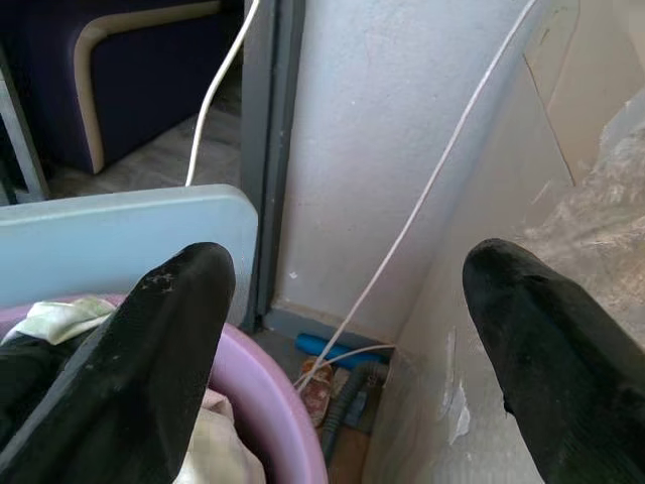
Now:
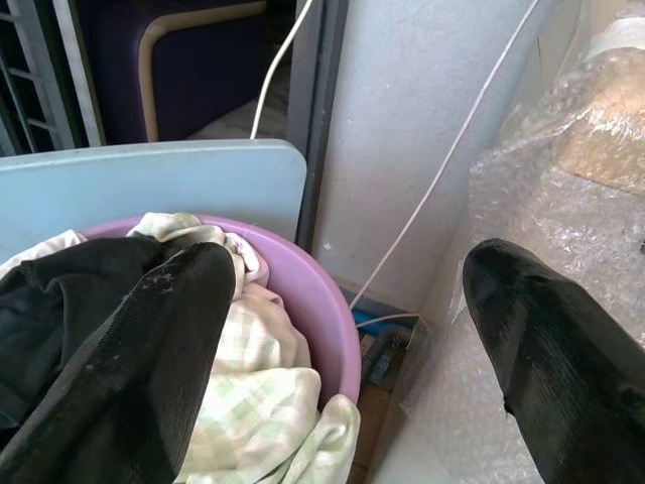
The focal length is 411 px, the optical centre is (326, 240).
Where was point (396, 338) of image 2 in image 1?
[372, 376]
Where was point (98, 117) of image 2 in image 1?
[26, 133]
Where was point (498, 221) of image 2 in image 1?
hidden
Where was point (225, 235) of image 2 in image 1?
hidden
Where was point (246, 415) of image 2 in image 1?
out of view
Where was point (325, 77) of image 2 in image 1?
[282, 93]
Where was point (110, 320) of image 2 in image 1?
on the gripper
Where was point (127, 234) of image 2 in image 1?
[9, 334]
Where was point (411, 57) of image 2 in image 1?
[379, 71]
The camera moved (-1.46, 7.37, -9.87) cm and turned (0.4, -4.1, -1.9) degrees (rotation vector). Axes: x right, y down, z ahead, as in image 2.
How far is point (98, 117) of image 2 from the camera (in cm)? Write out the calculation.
Match in image 1: (26, 133)
Lens distortion: small
Corrected for the turn = (26, 133) rotated by (-0.4, 4.1, 1.9) degrees = (73, 132)
Shift in x = 73 - 98 = -25 px
Pixels from centre = 73 - 326 = -253 px
Depth = (focal length * move right - pixels from centre * move ahead) / shift = (411 * (-1.46) - (-253) * (-9.87)) / (-25) = (-600.06 - 2497.11) / (-25) = -3097.17 / (-25) = 123.9 cm
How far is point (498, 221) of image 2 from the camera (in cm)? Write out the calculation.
Match in image 1: hidden, so can't triangulate
Estimated depth ~ 30.3 cm
